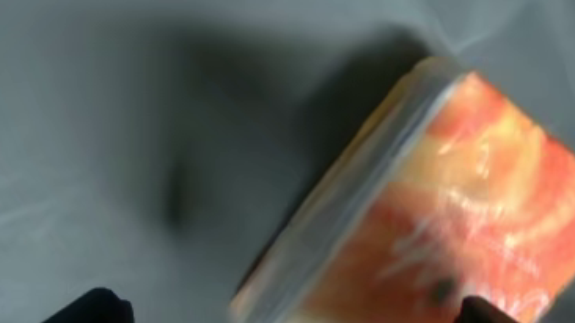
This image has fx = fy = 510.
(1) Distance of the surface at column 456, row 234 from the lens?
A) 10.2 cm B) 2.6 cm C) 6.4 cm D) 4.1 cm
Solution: A
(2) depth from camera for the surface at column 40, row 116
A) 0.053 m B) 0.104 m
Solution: B
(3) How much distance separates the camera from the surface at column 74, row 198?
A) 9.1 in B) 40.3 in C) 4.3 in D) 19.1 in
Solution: C
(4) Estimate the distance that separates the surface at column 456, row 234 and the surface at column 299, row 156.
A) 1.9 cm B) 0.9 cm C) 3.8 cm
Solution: C
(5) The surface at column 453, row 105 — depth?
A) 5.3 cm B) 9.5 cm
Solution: B
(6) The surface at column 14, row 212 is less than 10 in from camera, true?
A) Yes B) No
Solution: A
